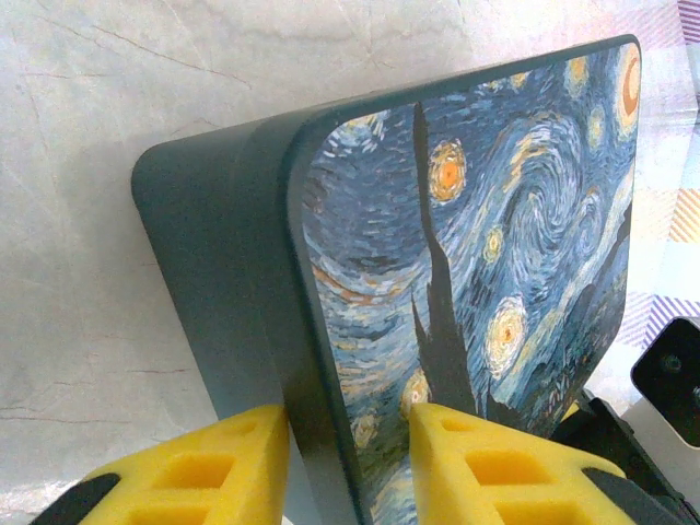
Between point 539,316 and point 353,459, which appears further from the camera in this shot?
point 539,316

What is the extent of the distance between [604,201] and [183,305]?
0.151 m

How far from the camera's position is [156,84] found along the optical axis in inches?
4.57

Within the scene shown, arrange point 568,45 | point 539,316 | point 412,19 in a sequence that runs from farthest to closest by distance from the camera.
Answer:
point 568,45 → point 412,19 → point 539,316

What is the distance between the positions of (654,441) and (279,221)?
24.9 cm

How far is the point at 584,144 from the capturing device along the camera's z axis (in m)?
0.135

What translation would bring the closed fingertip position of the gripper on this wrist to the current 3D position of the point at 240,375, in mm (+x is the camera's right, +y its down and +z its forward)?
(-26, -8, 10)

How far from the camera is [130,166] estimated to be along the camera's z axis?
115 mm

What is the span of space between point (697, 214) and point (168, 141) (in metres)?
0.816

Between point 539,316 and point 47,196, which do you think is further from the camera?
point 539,316

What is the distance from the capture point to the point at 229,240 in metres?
0.077

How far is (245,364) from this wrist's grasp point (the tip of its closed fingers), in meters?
0.026

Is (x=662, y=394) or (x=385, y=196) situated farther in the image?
(x=662, y=394)

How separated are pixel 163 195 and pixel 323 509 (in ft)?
0.258

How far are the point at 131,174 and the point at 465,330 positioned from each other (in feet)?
0.313

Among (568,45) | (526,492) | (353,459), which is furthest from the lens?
(568,45)

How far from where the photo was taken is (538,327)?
0.132m

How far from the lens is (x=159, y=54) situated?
115mm

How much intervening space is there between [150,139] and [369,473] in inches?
3.96

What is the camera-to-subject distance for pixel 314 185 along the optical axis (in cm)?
6.4

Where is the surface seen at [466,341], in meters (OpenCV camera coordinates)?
(0.029, 0.018, 0.101)

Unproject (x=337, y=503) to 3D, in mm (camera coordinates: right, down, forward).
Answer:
(-1, 48, 86)

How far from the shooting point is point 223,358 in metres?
0.108

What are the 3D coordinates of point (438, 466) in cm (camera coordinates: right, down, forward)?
(1.5, 3.2, 6.8)

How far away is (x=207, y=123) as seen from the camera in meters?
0.127

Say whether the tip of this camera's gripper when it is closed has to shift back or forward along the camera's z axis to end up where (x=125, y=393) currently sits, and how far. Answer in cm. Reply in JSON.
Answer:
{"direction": "forward", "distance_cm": 3.0}

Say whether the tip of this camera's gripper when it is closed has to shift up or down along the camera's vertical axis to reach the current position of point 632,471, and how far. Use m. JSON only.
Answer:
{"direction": "down", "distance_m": 0.058}
